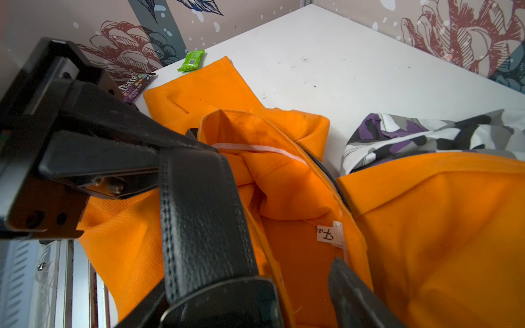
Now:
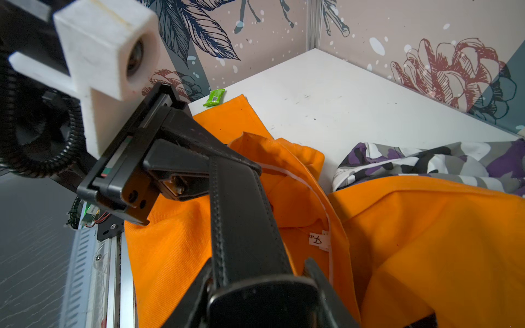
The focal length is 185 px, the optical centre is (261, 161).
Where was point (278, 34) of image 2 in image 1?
out of view
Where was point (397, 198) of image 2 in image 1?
[443, 182]
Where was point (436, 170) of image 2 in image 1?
[483, 146]
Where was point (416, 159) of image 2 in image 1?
[456, 131]
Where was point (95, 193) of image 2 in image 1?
moved
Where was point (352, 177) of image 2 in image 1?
[371, 155]
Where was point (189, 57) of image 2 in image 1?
[157, 7]
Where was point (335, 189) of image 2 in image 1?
[348, 170]
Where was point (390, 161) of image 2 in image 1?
[423, 135]
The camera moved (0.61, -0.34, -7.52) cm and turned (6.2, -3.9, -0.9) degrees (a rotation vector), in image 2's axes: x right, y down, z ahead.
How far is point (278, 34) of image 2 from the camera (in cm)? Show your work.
Match in image 1: out of view, so can't triangulate
Depth by eye ≈ 69.9 cm
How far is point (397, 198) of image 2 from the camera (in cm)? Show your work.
Match in image 1: (443, 182)
Lens distortion: small
Corrected for the turn = (443, 182) rotated by (-6.2, 3.9, 0.9) degrees = (473, 208)
Parallax in x = 473 − 397 = 76 px
Pixels from centre = 473 − 261 = 212 px
Depth = (focal length × move right − pixels from centre × move ahead) / parallax = (185 × 0.61 − 212 × (-7.52)) / 76 = (112.85 − (-1594.24)) / 76 = 1707.09 / 76 = 22.5 cm
